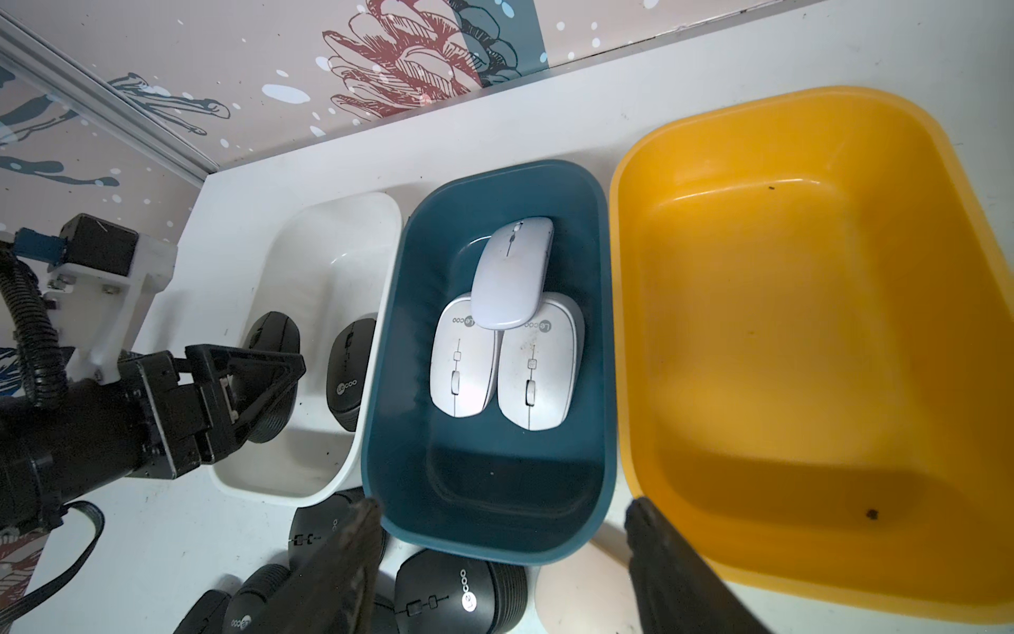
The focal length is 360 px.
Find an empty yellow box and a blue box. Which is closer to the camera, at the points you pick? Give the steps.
Empty yellow box: pixel (796, 329), depth ≈ 22.9 cm
Blue box: pixel (494, 494), depth ≈ 26.0 cm
Depths: 22.9 < 26.0
Answer: empty yellow box
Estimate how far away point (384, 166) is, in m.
0.44
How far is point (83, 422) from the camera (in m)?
0.18
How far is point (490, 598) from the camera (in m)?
0.21
